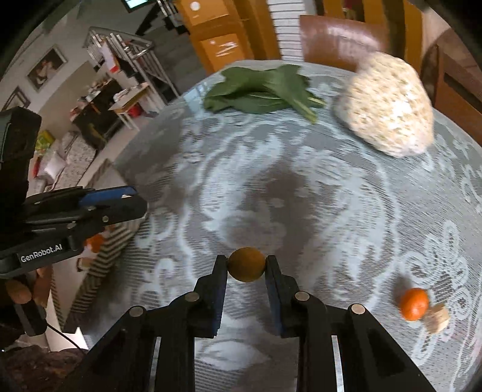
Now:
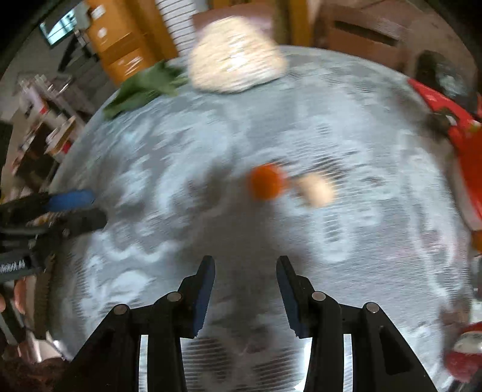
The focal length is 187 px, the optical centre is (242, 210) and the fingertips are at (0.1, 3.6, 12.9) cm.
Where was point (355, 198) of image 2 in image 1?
[449, 317]
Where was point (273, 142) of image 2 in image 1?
[417, 246]
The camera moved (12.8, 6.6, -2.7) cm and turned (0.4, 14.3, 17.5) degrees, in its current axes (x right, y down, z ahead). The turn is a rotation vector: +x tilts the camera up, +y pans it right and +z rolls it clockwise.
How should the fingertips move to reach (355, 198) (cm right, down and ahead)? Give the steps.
Match in image 1: (449, 317)
Lens distortion: too large to triangulate
Depth by eye ~ 16.7 cm
Right of the camera ~ 11.6 cm
Down from the camera ~ -1.3 cm
Offset = (right, down, depth) - fingertips = (11.6, -1.3, 16.7) - (0.1, 3.6, 12.9) = (11.5, -4.9, 3.8) cm
Between the fingers? no
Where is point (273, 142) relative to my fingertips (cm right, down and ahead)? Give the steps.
Match in image 1: (417, 246)
Lens distortion: too large to triangulate
Depth by eye ~ 21.1 cm
Right of the camera ~ 3.7 cm
Down from the camera ~ -8.1 cm
Offset = (right, down, depth) - fingertips = (3.7, -8.1, 21.1) - (0.1, 3.6, 12.9) = (3.6, -11.7, 8.2) cm
Between the fingers? no
